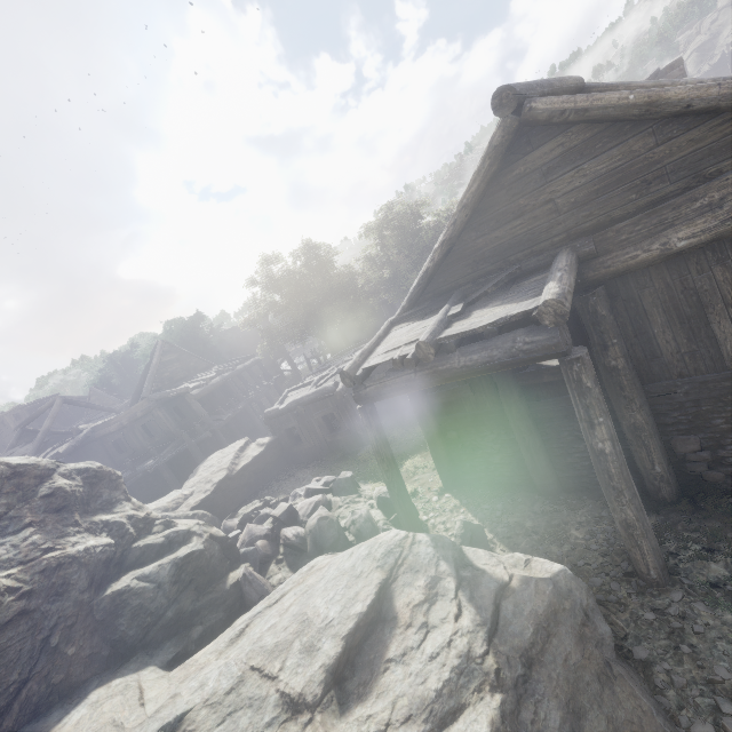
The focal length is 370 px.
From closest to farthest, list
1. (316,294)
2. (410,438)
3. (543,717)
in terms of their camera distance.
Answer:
(543,717) → (410,438) → (316,294)

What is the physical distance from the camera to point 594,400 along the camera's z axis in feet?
17.3

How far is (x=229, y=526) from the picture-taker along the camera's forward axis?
11742 millimetres

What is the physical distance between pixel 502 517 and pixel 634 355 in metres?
4.39

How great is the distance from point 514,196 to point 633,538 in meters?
6.05

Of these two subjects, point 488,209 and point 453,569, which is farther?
point 488,209

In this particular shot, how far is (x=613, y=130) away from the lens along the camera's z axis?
5.66 meters

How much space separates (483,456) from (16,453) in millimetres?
30029

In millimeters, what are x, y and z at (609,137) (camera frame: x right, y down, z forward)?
(3800, -3568, 5723)

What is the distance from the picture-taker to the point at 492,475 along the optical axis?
9523 millimetres

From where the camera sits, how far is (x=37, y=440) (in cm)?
2364

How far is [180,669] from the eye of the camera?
593 centimetres

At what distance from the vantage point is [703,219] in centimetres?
545

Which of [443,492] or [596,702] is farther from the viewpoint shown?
[443,492]

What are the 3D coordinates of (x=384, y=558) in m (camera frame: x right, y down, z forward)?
(0.31, 3.18, 6.04)

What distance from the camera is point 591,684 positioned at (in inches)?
177

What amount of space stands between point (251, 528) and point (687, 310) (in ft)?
35.1

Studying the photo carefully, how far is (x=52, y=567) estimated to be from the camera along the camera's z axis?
6047 mm

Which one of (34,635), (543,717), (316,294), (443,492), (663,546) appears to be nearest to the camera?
(543,717)

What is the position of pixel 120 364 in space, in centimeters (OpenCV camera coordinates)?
(-3930, -27, 5862)

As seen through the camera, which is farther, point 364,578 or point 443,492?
point 443,492

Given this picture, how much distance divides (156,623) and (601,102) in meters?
11.7

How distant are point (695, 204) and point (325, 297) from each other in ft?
88.3
